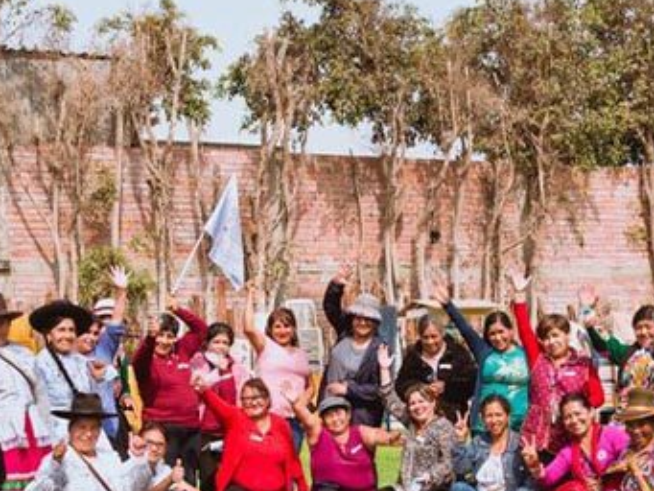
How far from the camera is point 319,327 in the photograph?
1768cm

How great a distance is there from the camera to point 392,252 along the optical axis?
18865 millimetres

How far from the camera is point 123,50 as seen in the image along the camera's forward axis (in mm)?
17508

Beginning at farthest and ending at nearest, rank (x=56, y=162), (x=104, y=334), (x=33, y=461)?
(x=56, y=162) > (x=104, y=334) > (x=33, y=461)

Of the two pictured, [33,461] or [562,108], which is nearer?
[33,461]

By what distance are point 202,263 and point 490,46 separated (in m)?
5.39

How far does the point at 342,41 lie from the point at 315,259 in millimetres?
3084

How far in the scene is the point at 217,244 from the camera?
53.4ft

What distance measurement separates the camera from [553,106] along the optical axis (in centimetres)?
1955

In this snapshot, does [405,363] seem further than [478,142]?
No

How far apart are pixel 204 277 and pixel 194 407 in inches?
345

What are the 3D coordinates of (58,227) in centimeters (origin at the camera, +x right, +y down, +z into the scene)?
(-348, -24, 1720)

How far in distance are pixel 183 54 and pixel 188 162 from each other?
143 centimetres

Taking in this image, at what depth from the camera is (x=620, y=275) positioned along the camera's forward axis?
66.5ft

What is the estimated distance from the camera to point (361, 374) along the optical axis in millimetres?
9367

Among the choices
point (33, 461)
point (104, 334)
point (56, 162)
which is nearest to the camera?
point (33, 461)

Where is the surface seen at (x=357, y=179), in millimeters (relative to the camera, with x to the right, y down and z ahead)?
(430, -930, 18962)

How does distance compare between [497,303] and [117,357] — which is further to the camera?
[497,303]

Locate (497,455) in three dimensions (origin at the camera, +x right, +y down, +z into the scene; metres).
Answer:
(1.09, 1.34, 8.49)

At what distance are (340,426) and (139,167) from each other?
9640mm

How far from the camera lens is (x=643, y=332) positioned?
905 cm

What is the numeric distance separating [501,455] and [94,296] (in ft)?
31.0

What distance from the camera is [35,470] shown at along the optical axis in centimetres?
762
